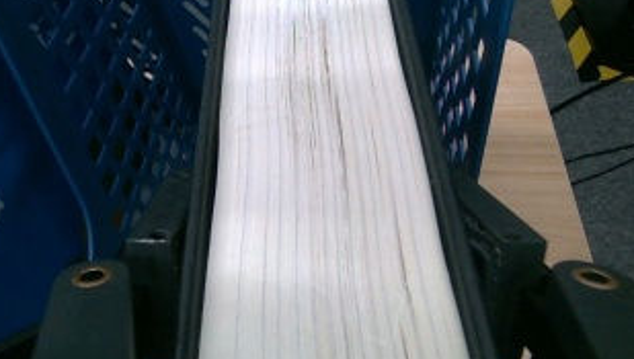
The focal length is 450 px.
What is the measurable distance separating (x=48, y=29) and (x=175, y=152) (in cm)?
12.8

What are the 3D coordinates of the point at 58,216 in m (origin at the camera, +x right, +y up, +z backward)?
(-0.136, -0.020, -0.223)

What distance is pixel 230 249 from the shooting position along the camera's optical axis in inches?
2.85

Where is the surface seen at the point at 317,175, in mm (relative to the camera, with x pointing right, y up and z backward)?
(0, 1, -81)

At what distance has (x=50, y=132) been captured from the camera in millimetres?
168

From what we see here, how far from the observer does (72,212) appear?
235 mm

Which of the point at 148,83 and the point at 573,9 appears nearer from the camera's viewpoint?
the point at 148,83

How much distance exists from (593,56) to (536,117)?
968 millimetres

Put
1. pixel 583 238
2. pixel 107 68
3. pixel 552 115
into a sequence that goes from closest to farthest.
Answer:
1. pixel 107 68
2. pixel 583 238
3. pixel 552 115

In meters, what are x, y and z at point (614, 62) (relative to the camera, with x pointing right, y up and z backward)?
(0.690, 0.274, -1.098)

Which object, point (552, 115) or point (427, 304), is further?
point (552, 115)

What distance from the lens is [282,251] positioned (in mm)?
73

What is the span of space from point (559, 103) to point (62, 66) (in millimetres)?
1125

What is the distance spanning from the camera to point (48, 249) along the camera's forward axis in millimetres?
217

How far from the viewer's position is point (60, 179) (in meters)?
0.223

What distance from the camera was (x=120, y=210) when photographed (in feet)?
0.732

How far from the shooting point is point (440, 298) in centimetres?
6.8

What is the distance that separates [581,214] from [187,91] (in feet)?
2.921

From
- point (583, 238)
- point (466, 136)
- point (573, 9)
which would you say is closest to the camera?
point (466, 136)

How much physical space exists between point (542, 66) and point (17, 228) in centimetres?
120.9

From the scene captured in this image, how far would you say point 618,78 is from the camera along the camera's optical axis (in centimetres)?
109.0

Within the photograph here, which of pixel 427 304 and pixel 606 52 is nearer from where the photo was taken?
pixel 427 304

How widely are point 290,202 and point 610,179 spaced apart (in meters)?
1.079
